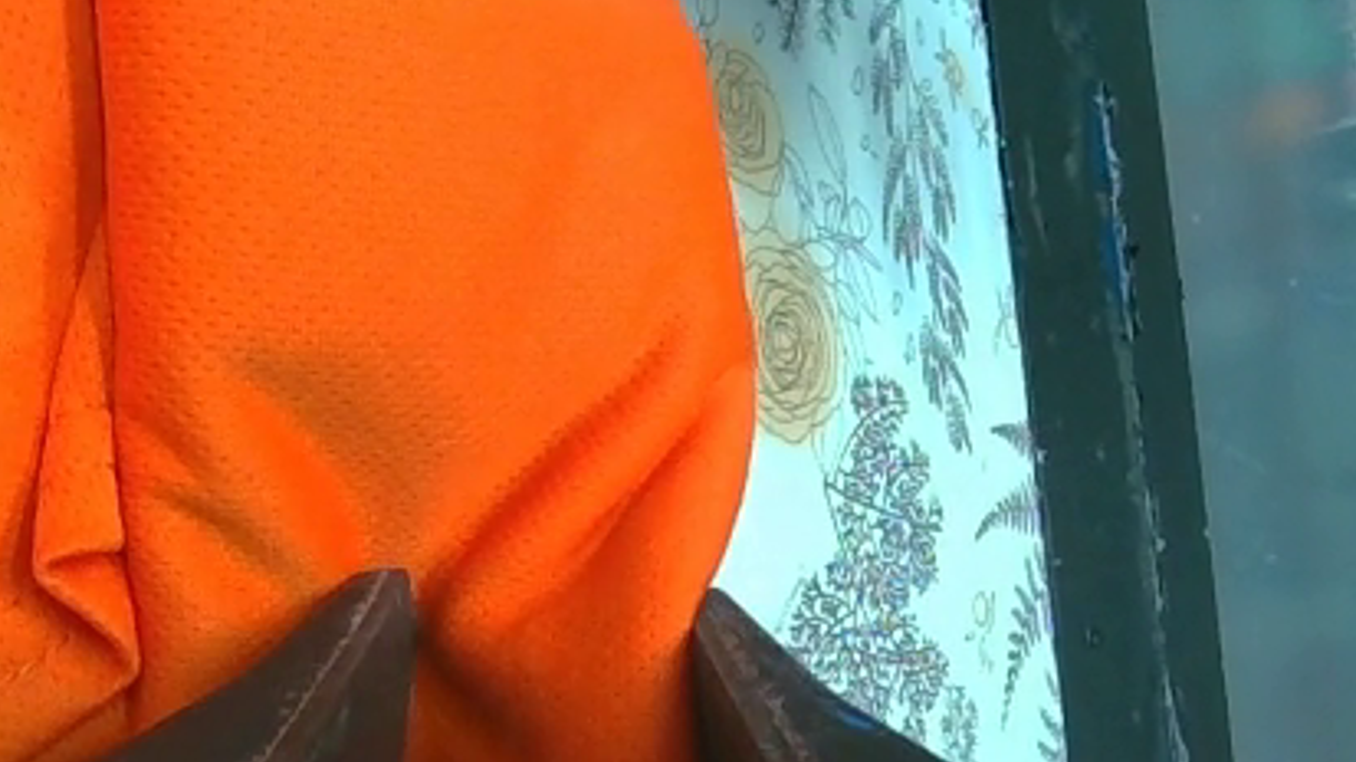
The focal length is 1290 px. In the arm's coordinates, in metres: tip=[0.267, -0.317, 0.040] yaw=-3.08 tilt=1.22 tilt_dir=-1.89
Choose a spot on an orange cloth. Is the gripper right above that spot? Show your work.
Orange cloth: at (126, 192)
Where the gripper would land: (536, 614)
Offset right in the image: about -0.051 m
Offset up in the image: about 0.039 m
Image right, in the arm's axes = (cos(yaw), sin(yaw)) = (cos(-3.08), sin(-3.08)) = (-0.998, -0.062)
Image up, in the arm's axes = (-sin(yaw), cos(yaw)) = (0.062, -0.998)
Move = offset right * image right + offset up * image up = -0.051 * (-0.998, -0.062) + 0.039 * (0.062, -0.998) = (0.053, -0.036) m
Goal = tip + move = (0.267, -0.317) + (0.053, -0.036) = (0.320, -0.353) m
Length of the move = sqrt(0.053^2 + (-0.036)^2) = 0.064 m
Lined up (within 0.02 m)? 0.064 >= 0.02, so no
